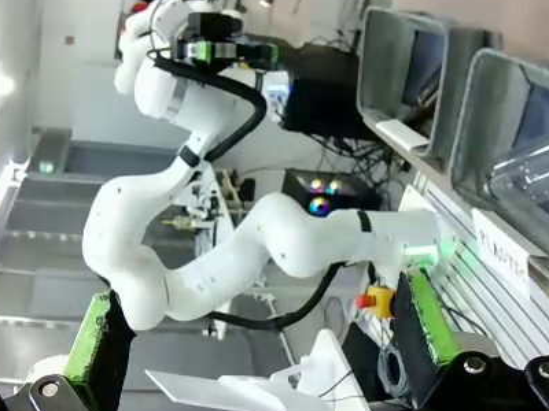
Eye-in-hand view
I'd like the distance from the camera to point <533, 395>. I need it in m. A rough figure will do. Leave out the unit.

0.10

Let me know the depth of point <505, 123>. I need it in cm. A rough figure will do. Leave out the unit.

69

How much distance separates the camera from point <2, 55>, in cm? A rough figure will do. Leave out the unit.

397

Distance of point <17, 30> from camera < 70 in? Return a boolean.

false

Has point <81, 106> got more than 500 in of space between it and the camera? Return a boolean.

false

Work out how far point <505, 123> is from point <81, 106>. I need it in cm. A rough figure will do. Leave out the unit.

589

